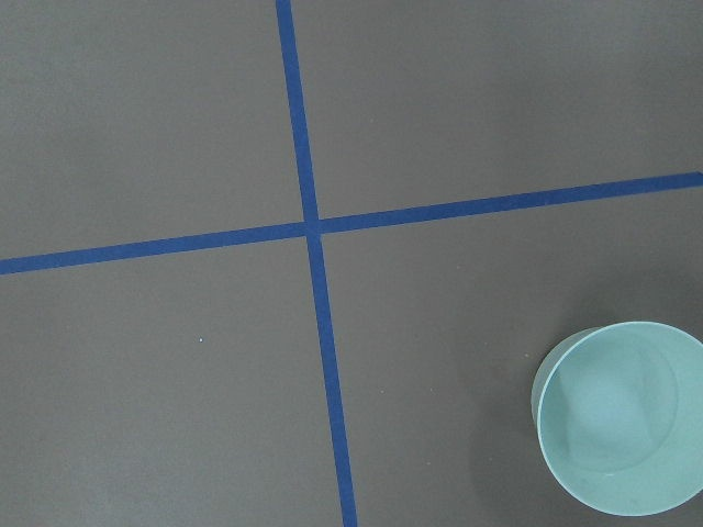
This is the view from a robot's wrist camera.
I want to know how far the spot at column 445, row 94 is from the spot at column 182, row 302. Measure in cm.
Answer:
23.0cm.
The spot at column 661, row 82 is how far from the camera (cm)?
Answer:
34.5cm.
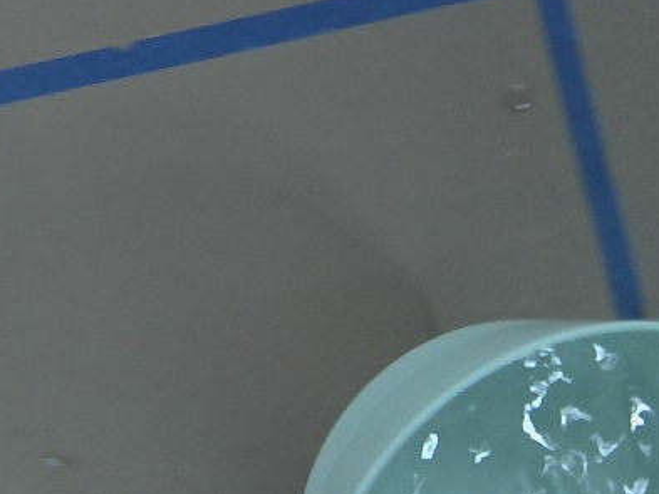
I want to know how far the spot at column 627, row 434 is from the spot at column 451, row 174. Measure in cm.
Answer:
8.9cm.
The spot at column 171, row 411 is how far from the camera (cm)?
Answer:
24.5cm.
